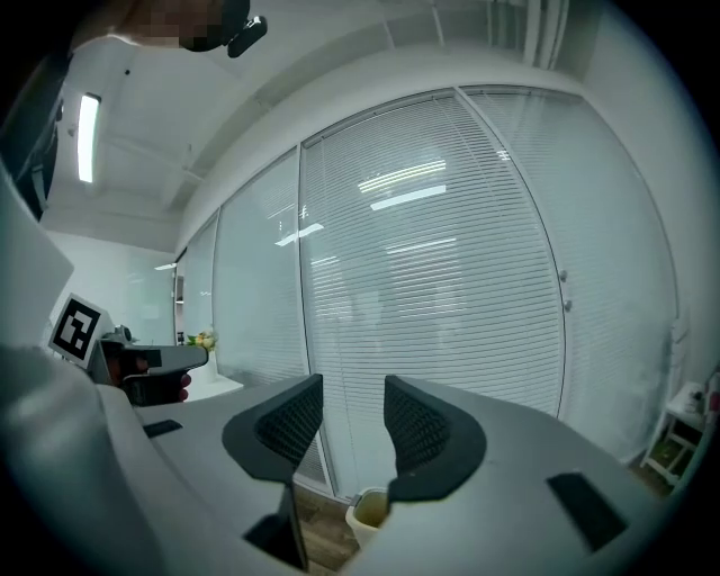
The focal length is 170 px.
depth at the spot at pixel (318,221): 0.720m.
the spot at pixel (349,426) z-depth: 0.594m.
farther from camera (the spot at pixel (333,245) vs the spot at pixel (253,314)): The spot at pixel (253,314).
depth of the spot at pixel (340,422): 0.612m.
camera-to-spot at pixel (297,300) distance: 0.728m.
